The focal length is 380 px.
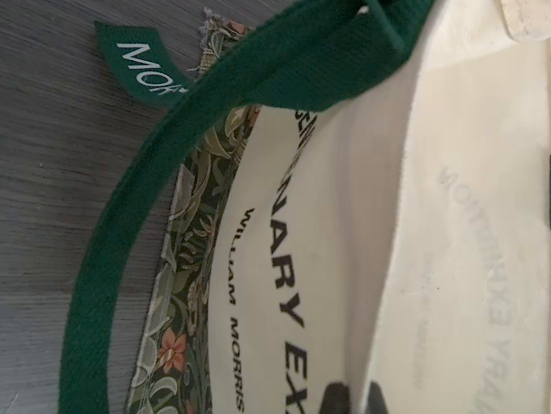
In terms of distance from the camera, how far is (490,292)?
0.199 meters

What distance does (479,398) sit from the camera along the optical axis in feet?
0.637

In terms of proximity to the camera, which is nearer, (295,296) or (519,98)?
(295,296)

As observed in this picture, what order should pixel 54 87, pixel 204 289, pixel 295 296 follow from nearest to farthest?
pixel 295 296, pixel 54 87, pixel 204 289

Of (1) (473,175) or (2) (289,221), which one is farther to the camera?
(1) (473,175)

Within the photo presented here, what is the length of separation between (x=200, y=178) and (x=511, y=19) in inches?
7.85

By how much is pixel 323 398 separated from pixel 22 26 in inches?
9.19

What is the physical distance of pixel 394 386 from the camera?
0.211 m

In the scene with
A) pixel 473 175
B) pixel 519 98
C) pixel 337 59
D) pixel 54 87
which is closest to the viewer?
pixel 337 59

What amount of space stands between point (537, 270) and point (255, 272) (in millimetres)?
155

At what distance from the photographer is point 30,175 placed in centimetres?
22.4

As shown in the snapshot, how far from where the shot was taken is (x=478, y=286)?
0.203 m

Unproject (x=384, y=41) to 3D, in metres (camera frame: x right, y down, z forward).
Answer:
(0.024, -0.034, 0.081)

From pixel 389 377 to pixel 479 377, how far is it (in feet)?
0.161

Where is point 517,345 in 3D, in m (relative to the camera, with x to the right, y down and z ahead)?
(0.132, 0.070, 0.189)

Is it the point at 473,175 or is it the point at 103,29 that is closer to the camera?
the point at 473,175

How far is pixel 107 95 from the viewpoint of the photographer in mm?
245

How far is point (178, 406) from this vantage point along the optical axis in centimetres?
25.4

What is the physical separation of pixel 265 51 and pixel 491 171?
16.4 centimetres

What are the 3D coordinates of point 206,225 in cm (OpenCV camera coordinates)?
(-4.3, 1.1, 26.6)

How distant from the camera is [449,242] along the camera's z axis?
212 millimetres

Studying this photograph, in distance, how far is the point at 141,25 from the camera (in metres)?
0.256

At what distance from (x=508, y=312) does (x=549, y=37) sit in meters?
0.135
